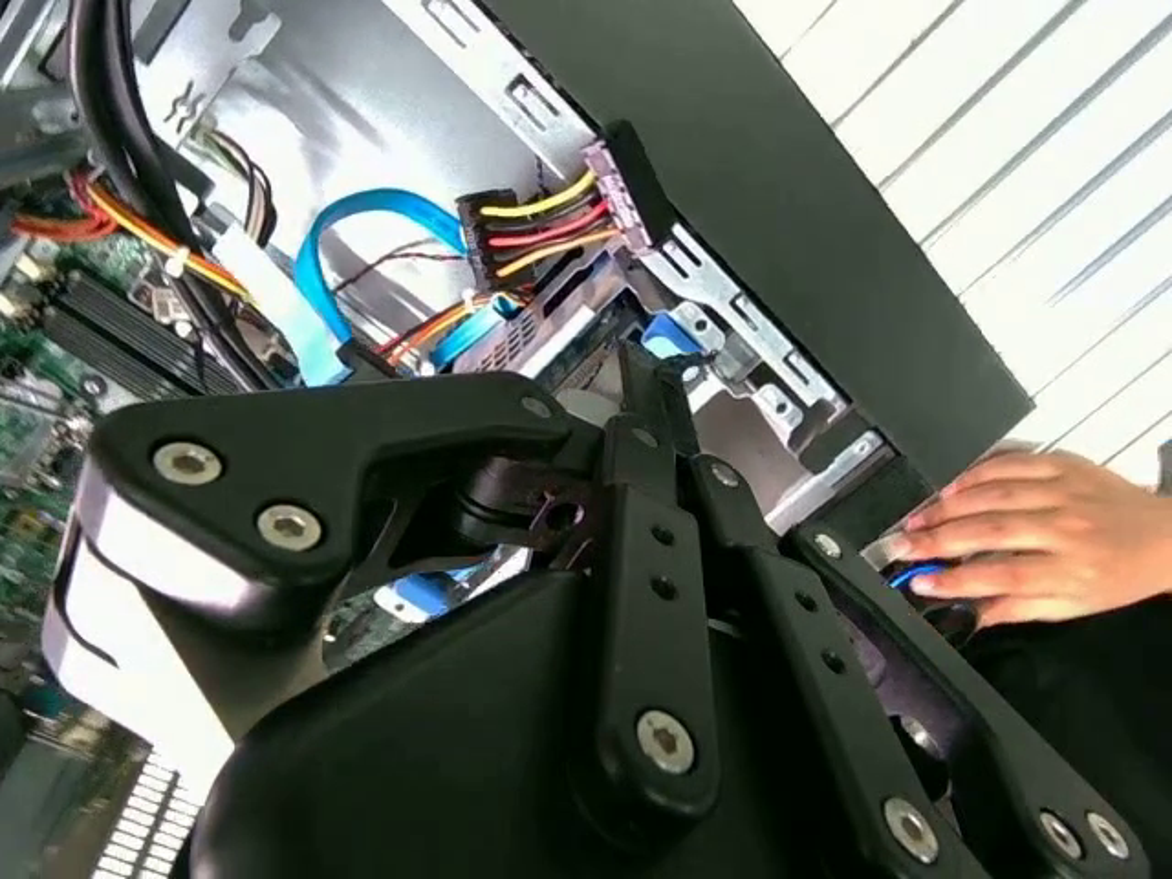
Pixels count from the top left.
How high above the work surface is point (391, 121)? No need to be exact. 0 mm
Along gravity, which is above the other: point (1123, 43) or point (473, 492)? Point (473, 492)
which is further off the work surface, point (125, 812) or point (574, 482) Point (574, 482)
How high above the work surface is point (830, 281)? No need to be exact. 173 mm
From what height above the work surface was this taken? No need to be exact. 334 mm
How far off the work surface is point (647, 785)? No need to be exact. 295 mm
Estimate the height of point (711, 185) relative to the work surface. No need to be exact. 173 mm
